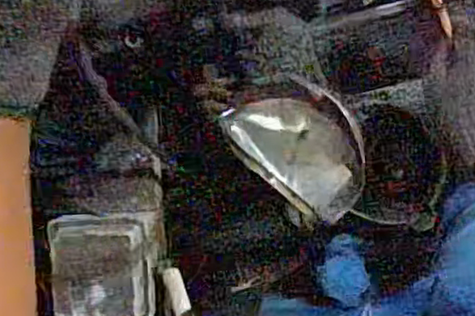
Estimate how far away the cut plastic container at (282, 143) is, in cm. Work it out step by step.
Endpoints: (234, 96), (354, 209)
Physical span: about 16.1 cm
Apparent span = sqrt((354 - 234)^2 + (209 - 96)^2) = 165 px
Focal length: about 630 px
Distance from the camera = focal length * physical span / apparent span = 630 * 16.1 / 165 = 61.5 cm
